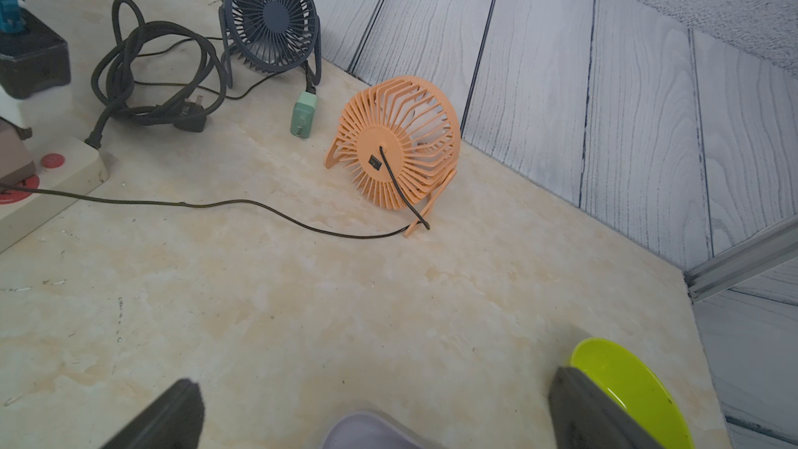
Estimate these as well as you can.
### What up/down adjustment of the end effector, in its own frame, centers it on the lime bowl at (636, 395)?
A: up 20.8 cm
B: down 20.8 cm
B: down 20.8 cm

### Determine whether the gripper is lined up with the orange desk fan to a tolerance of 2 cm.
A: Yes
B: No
B: No

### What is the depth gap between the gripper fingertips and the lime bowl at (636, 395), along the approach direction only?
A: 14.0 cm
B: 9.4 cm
A: 14.0 cm

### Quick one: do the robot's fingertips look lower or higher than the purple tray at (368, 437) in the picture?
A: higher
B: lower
A: higher

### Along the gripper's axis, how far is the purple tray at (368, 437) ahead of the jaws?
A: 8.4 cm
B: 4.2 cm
A: 8.4 cm

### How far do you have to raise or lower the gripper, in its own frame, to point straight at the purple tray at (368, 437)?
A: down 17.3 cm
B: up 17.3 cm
A: down 17.3 cm

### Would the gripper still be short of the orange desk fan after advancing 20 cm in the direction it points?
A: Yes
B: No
A: Yes

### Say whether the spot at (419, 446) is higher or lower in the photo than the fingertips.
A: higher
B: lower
B: lower

